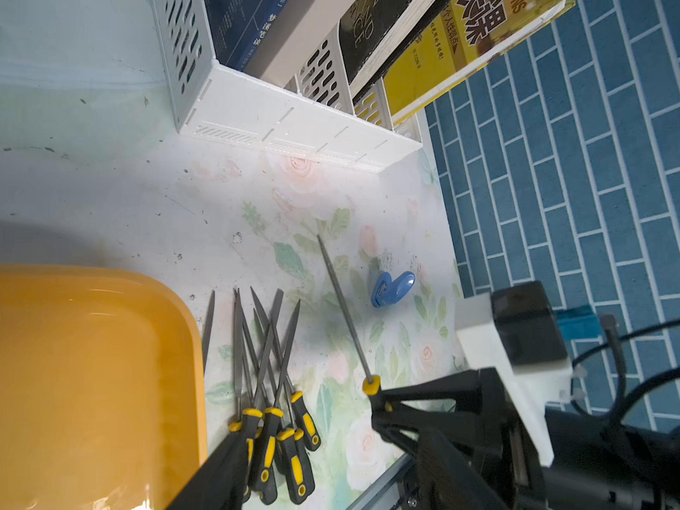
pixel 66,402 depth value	0.18 meters.
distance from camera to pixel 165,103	0.28 meters.
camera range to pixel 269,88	0.25 meters.
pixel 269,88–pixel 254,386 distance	0.26 meters.
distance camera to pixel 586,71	0.59 meters.
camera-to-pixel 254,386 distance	0.27 meters.
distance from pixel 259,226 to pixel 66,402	0.21 meters.
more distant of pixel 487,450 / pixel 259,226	Pixel 259,226.
